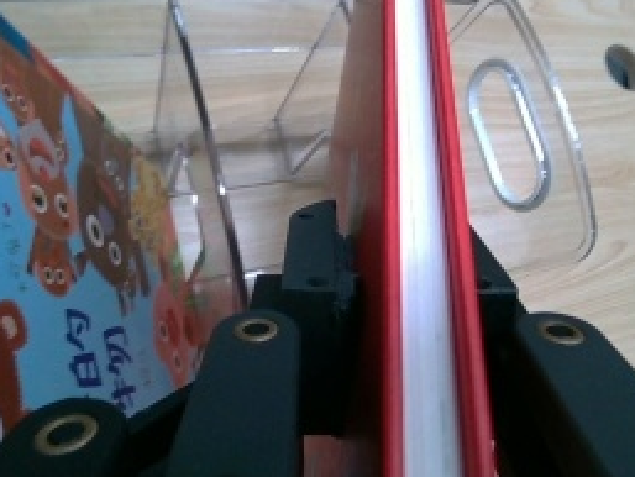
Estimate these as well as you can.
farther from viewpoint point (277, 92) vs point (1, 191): point (277, 92)
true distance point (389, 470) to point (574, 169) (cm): 22.1
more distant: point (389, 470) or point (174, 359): point (174, 359)
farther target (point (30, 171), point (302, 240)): point (30, 171)
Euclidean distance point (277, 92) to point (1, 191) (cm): 25.8
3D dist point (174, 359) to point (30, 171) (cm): 11.8
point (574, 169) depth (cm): 24.4
